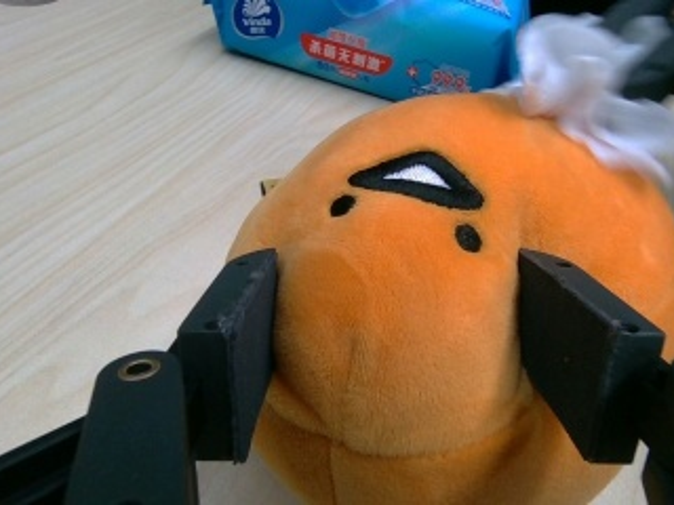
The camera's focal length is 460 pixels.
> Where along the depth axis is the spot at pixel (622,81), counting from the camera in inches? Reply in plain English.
The camera is 4.7 inches from the spot at pixel (622,81).
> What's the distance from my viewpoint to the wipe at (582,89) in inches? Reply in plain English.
Approximately 4.2 inches.
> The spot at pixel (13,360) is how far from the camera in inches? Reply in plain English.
It's 6.3 inches away.
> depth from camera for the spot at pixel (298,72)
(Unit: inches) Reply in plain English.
It's roughly 12.4 inches from the lens.
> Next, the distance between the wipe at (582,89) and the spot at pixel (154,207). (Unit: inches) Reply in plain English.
Roughly 7.1 inches.
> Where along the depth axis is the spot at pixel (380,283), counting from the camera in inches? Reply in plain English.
Roughly 3.2 inches from the viewpoint.
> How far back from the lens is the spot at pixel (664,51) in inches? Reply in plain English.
I'd estimate 4.7 inches.
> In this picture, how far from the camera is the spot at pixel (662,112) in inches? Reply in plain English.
Estimated at 4.7 inches.
